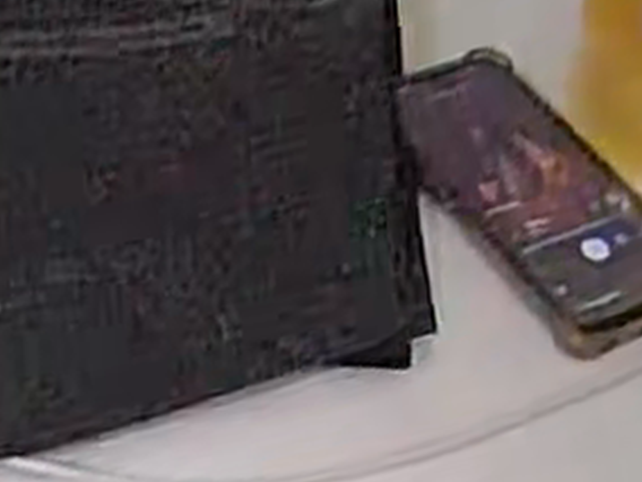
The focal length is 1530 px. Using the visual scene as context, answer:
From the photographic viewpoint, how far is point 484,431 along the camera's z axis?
1.879ft

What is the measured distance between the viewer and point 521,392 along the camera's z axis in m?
0.587

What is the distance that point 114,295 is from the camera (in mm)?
579

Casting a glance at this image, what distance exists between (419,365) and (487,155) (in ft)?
0.383

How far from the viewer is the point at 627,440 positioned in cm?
57.6

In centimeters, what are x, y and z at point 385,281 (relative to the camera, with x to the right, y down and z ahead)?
(2.5, 1.6, 60.4)

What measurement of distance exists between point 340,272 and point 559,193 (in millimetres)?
110

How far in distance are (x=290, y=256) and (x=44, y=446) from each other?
0.420 ft

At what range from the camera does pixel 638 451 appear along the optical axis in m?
0.573

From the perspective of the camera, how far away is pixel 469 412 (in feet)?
1.890

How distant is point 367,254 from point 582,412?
10.4 centimetres

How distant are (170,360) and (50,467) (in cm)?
6.6

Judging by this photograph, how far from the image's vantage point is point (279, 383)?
0.566m

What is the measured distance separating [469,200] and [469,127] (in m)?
0.039

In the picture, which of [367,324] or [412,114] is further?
[412,114]

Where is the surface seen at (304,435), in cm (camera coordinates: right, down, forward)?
(-0.6, 6.9, 54.4)

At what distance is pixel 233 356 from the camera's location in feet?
1.868

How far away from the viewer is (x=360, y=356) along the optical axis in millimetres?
580

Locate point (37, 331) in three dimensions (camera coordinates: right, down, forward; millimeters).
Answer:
(-105, 33, 563)
